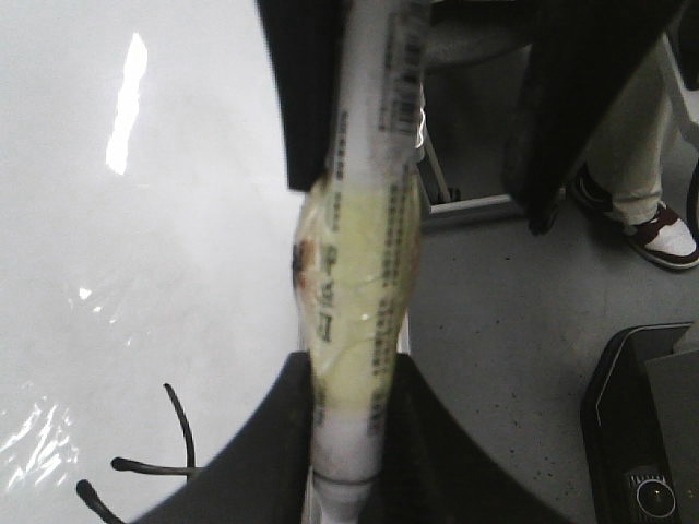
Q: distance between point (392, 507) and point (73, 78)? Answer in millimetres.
248 millimetres
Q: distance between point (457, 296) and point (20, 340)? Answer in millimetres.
1018 millimetres
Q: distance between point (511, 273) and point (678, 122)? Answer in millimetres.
789 millimetres
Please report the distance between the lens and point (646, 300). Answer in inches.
41.3 inches
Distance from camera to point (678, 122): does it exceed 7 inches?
Yes
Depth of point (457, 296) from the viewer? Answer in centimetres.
115.8 centimetres
